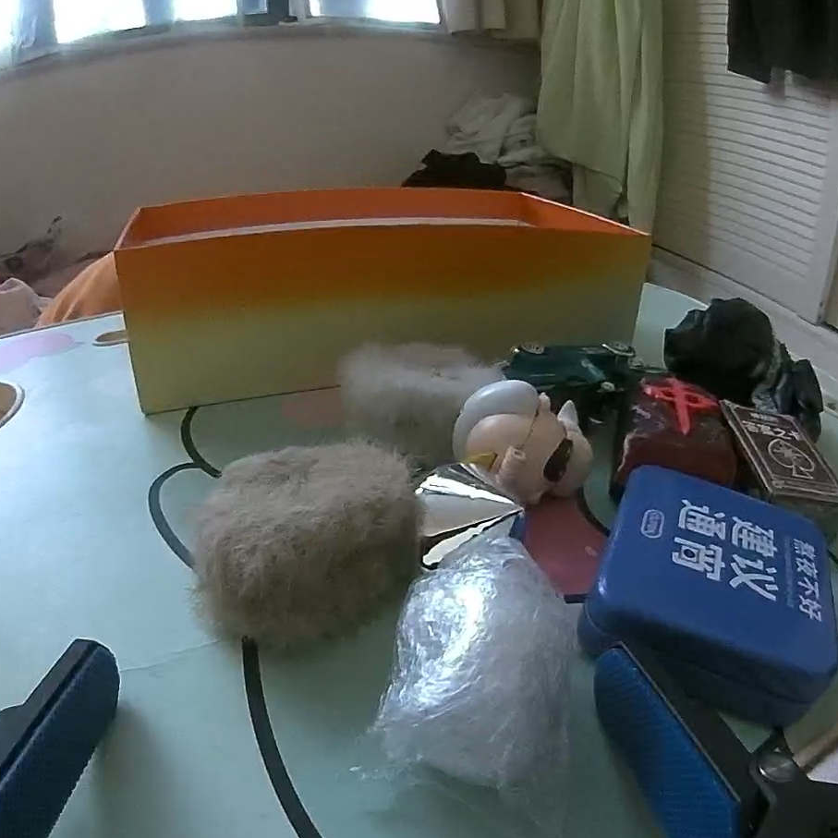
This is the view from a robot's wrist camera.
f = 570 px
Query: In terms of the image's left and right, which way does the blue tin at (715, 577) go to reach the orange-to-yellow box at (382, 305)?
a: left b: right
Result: a
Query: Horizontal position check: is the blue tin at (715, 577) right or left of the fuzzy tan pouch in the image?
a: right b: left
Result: a
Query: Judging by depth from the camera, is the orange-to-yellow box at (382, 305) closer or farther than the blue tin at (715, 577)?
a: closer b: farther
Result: b
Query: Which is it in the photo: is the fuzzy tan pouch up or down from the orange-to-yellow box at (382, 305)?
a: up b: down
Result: b
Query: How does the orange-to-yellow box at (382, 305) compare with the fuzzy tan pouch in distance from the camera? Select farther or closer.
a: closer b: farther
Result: b
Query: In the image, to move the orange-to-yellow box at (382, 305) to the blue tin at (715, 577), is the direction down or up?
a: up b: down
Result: b
